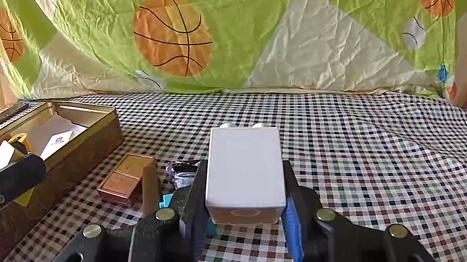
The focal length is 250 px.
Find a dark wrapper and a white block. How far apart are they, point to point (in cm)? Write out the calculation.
Dark wrapper: pixel (182, 171), depth ≈ 22.5 cm
White block: pixel (245, 169), depth ≈ 9.7 cm
Gap across the image ≈ 7.0 cm
Depth gap = 22.5 - 9.7 = 12.8 cm
Distance = √(gap across the image² + depth gap²) = √(7.0² + 12.8²) = 14.6 cm
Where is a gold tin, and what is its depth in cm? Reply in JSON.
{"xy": [88, 145], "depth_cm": 26.2}
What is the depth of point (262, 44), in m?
0.432
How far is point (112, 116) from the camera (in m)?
0.310
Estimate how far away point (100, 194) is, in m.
0.215
